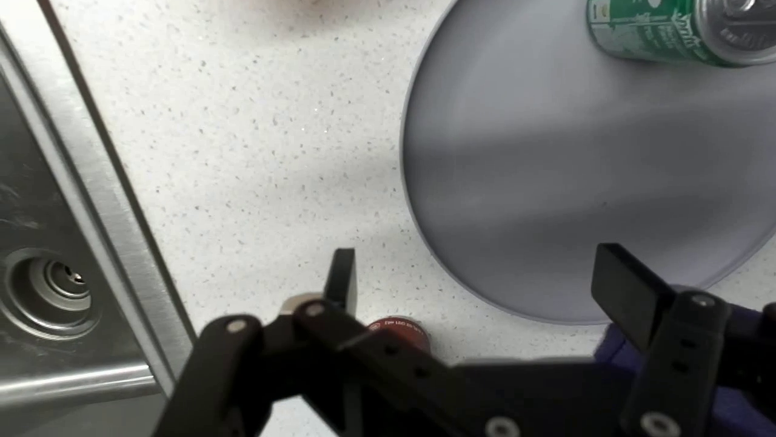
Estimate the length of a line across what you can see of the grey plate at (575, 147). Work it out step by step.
True size ≈ 19.7 cm
Edge pixels: (588, 37), (588, 323)
Size in the image = 323 - 37 = 286 px
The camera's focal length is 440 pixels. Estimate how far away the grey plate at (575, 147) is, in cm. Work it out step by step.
Distance from the camera = focal length · true size / size in the image = 440 · 19.7 / 286 = 30.3 cm
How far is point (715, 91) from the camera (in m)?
0.27
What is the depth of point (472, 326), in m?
0.34
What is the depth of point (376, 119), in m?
0.28
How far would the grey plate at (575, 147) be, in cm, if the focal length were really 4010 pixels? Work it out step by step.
Distance from the camera = focal length · true size / size in the image = 4010 · 19.7 / 286 = 276.2 cm
